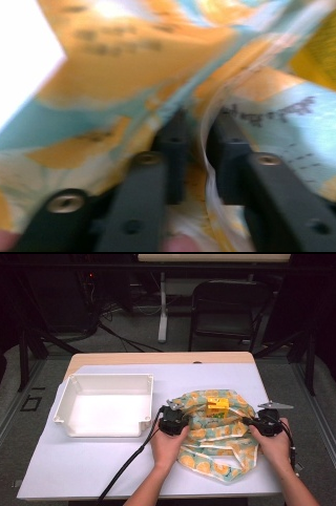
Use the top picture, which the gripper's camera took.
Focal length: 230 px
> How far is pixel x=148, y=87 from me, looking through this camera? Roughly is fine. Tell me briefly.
In camera coordinates, pixel x=148, y=87 has a depth of 4 inches.
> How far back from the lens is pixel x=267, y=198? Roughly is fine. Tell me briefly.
In camera coordinates, pixel x=267, y=198 has a depth of 2 inches.
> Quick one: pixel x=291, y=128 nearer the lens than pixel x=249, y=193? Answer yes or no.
no
